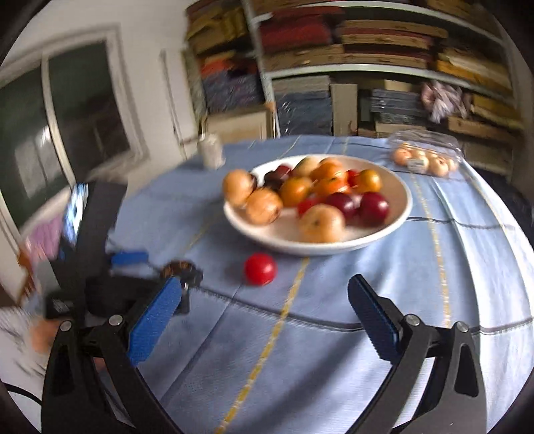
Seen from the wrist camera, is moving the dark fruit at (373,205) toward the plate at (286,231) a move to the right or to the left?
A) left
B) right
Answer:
A
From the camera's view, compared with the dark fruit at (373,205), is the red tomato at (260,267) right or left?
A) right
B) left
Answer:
B
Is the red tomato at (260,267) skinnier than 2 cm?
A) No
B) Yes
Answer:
A
